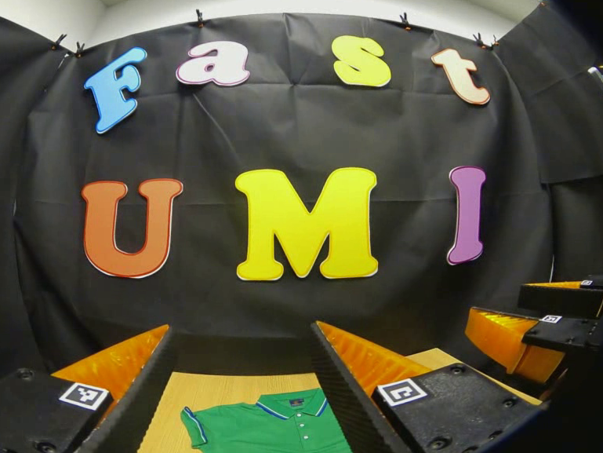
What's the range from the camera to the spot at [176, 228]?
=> The depth is 48.0 cm.
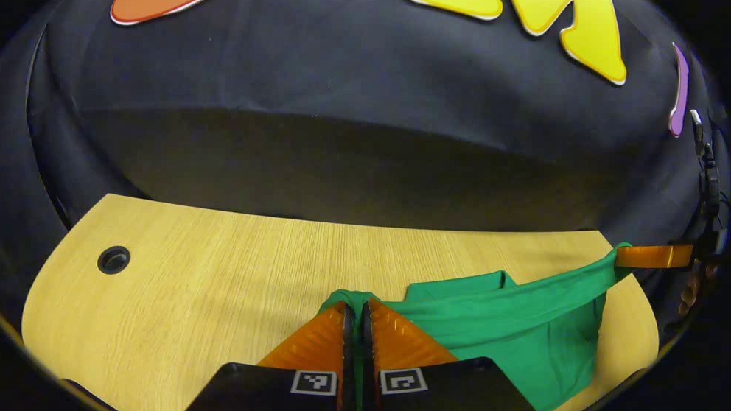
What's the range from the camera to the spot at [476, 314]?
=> The depth is 18.3 cm.
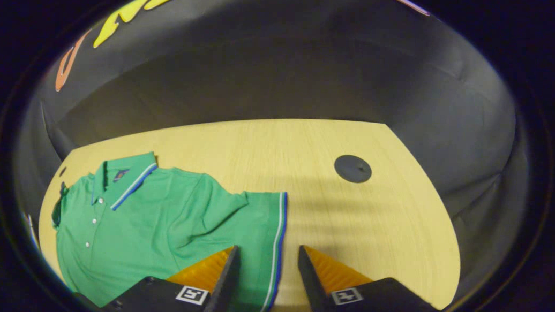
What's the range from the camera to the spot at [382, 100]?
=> The depth is 26.9 cm.
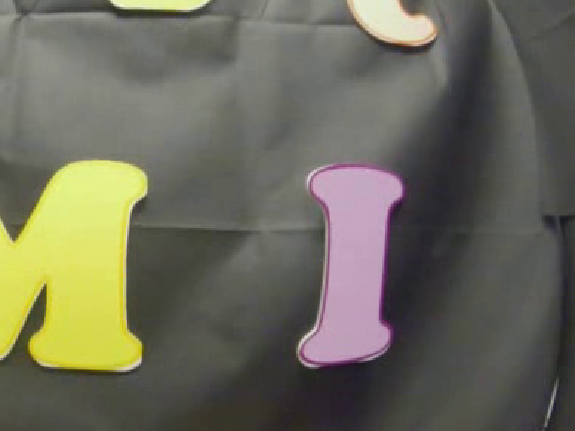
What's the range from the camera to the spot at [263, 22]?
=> The depth is 78.9 cm.
